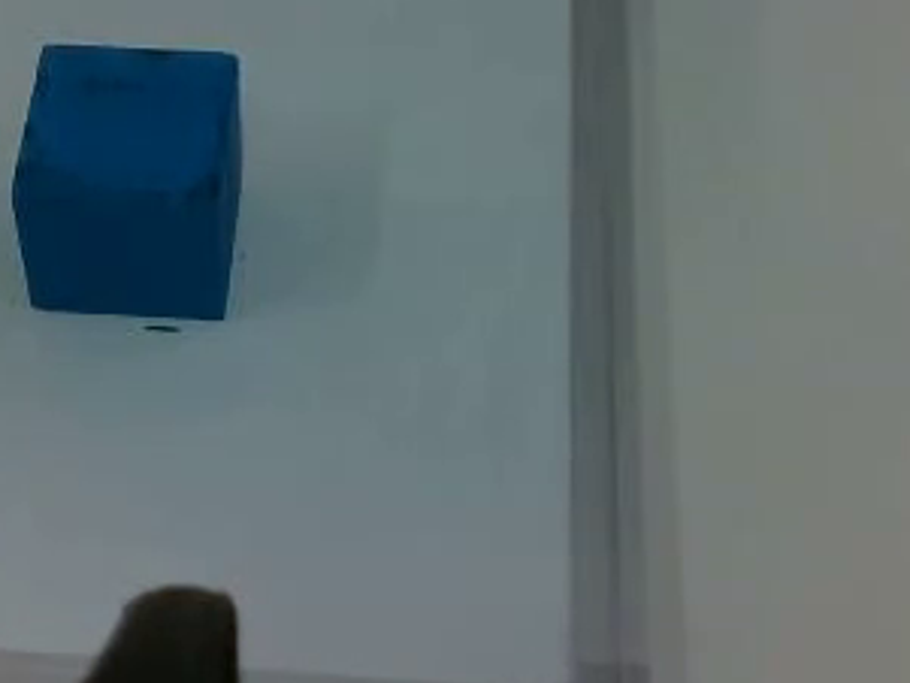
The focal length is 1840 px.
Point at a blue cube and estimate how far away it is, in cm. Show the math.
Position in the image: (128, 155)
Endpoints: (119, 313), (134, 50)
Apparent span = sqrt((134 - 119)^2 + (313 - 50)^2) = 263 px
Real span: about 6.6 cm
Distance = focal length * real span / apparent span = 1840 * 6.6 / 263 = 46.2 cm
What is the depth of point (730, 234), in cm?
48.7
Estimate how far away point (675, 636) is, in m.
0.41
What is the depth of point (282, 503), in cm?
43.2
